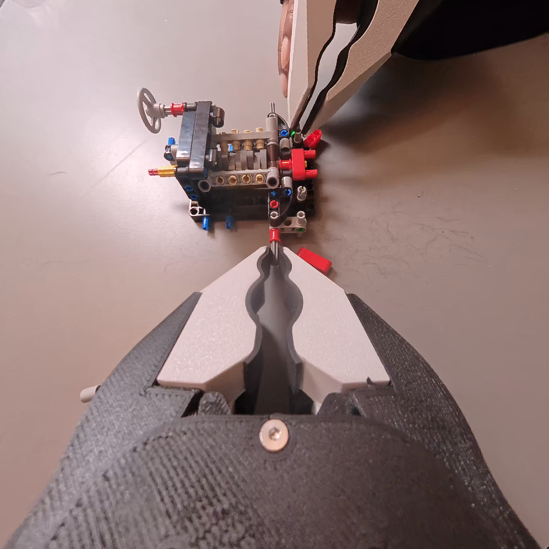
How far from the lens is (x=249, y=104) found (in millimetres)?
207

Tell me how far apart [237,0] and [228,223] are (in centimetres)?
27.7

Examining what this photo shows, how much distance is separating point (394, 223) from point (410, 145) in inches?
2.92

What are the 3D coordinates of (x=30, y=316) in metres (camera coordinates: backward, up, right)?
(-0.151, -0.026, -0.153)

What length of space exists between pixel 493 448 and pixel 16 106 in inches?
16.74

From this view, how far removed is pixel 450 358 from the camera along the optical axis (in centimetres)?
14.0

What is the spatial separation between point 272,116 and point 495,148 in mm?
179

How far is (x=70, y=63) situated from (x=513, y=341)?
0.422 meters

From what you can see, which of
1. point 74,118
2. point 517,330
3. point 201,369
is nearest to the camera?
point 201,369

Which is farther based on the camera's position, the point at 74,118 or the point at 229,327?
the point at 74,118

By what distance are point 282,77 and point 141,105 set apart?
0.326ft

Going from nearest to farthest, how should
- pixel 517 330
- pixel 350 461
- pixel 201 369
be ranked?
pixel 350 461, pixel 201 369, pixel 517 330

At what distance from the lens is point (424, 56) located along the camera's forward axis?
0.721 ft

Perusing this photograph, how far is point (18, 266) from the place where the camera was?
16.2 centimetres

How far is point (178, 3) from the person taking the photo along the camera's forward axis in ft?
0.834

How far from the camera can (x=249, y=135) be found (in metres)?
0.152

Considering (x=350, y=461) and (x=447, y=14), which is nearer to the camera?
(x=350, y=461)

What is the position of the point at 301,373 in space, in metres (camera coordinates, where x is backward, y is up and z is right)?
(-0.072, -0.030, 0.008)

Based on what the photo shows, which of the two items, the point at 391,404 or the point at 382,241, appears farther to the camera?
the point at 382,241

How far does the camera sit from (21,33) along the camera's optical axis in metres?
0.241

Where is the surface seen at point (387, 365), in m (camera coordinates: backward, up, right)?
(-0.069, -0.026, 0.032)

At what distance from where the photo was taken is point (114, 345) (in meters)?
0.145

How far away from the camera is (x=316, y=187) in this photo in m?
0.179
